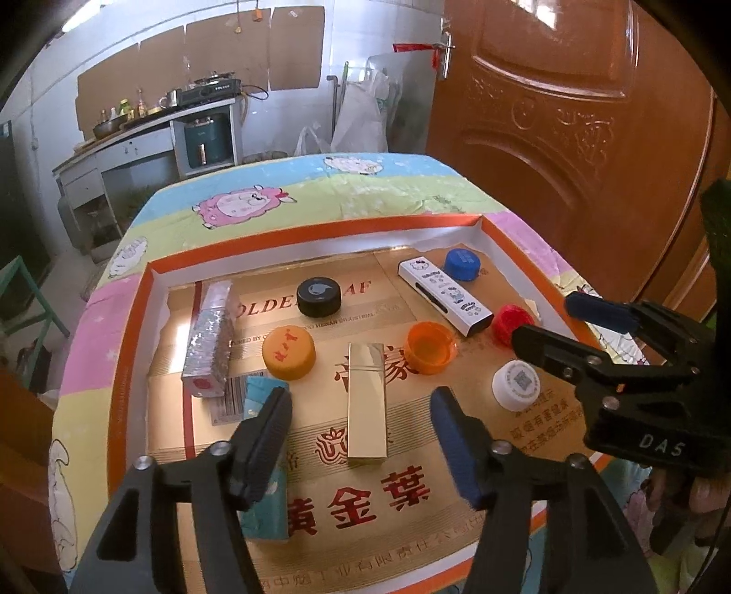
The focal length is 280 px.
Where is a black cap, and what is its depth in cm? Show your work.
Pixel: (318, 295)
Endpoints: (296, 297), (341, 297)
Span in pixels = 341 - 296 = 45 px
True span ≈ 2.8 cm
Depth = focal length · true span / span in pixels = 280 · 2.8 / 45 = 17.4 cm
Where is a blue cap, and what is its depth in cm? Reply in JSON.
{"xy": [460, 262], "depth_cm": 21.2}
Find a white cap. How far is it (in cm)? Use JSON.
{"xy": [516, 384], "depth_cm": 14.1}
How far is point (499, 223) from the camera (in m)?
0.31
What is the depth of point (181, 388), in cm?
13.6
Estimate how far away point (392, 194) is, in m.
0.33
